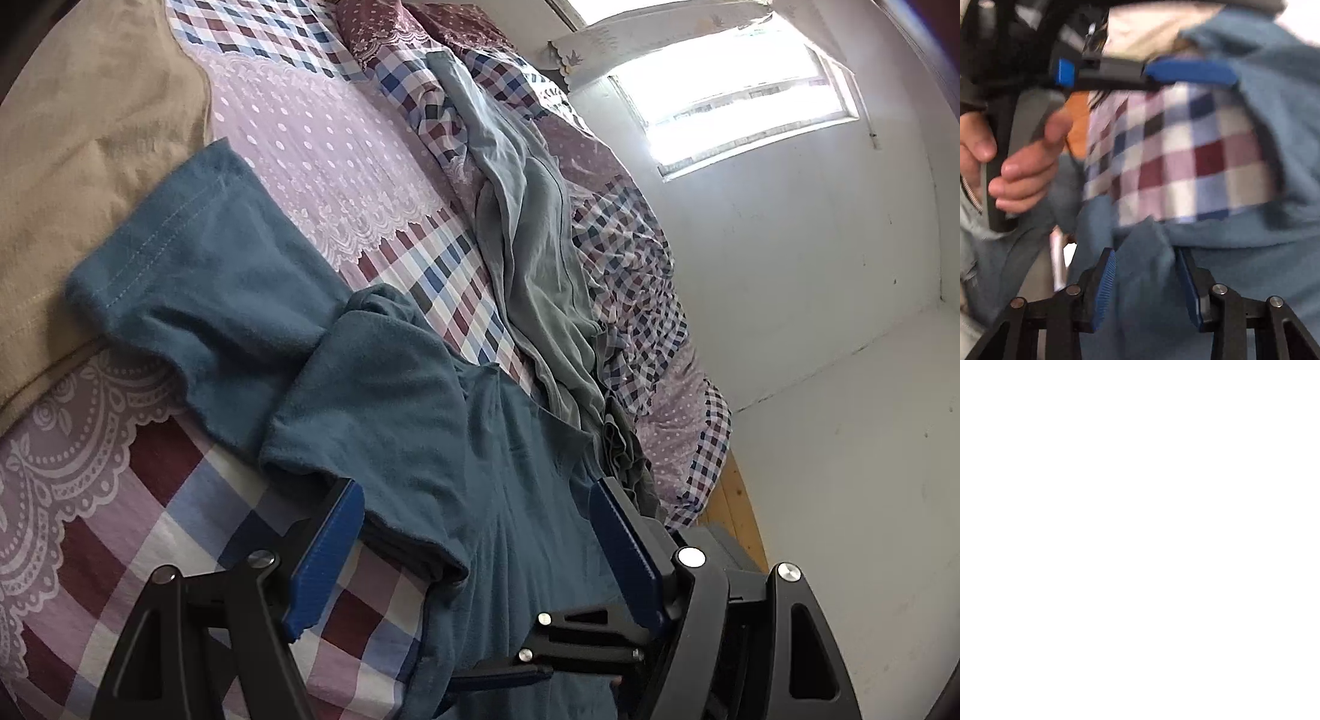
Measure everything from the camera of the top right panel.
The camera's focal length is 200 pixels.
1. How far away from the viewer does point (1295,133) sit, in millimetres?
84 mm
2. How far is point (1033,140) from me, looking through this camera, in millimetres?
112 mm
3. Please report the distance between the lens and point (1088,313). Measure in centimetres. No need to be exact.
6 cm
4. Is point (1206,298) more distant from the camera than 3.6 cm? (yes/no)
yes
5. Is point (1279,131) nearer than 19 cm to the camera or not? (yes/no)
yes
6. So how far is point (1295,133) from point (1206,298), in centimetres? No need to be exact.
10 cm
